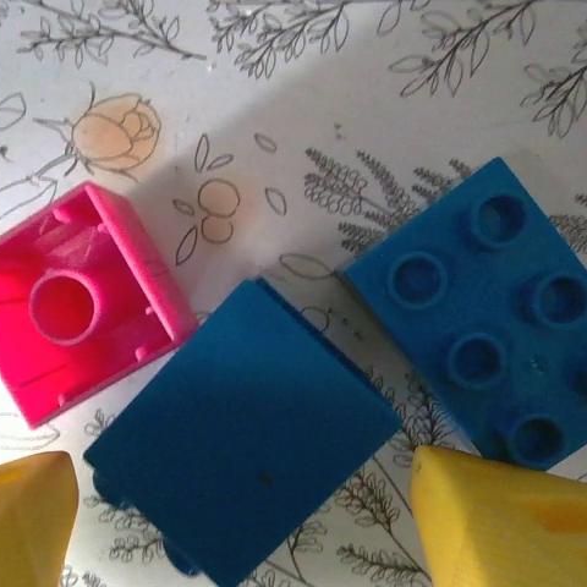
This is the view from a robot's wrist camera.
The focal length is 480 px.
Does a band rising from the image's bottom edge touch the blue brick located at 248,440 before it touches the pink brick located at 65,306?
A. no
B. yes
B
If this photo were flipped horizontally, left to right, would the pink brick located at 65,306 be on the left or right side of the blue brick located at 248,440?
A. right
B. left
A
Counting items across the picture from one side, which side, left or right, should you count from for the blue brick located at 248,440 to be counted before the pink brick located at 65,306?
A. right
B. left
A
